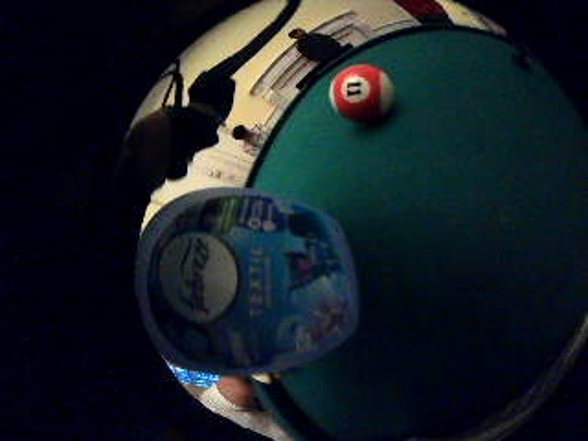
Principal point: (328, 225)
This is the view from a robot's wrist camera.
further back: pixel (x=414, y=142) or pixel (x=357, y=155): pixel (x=357, y=155)
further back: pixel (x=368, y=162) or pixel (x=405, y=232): pixel (x=368, y=162)
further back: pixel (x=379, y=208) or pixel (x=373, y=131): pixel (x=373, y=131)
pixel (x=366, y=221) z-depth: 9.3 centimeters
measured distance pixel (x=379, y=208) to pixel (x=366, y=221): 1.2 centimeters
